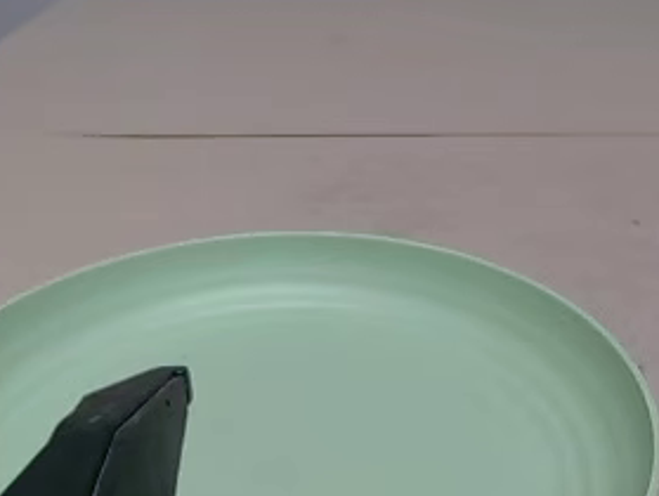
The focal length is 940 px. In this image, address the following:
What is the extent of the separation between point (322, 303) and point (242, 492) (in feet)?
0.292

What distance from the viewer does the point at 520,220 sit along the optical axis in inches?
14.94

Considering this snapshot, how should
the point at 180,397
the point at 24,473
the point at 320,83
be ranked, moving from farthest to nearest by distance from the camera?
1. the point at 320,83
2. the point at 180,397
3. the point at 24,473

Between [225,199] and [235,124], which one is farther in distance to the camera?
[235,124]

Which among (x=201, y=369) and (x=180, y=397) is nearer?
(x=180, y=397)

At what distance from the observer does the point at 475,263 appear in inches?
11.44

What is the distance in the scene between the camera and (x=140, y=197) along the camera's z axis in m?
0.415

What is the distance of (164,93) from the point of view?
0.558 m

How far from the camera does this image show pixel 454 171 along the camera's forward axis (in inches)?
17.04

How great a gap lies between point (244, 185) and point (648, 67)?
29.6 cm

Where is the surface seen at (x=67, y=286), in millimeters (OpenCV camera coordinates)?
(-80, 12, 290)

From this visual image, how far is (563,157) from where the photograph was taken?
444 mm

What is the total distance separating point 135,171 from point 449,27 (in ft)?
1.076

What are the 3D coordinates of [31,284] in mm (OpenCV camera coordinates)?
(-107, 14, 342)

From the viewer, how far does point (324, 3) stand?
77.5 centimetres

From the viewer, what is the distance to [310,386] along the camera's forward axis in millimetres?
266

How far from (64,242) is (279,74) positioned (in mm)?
248

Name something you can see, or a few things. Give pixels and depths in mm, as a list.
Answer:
- green plate [261,461]: 237 mm
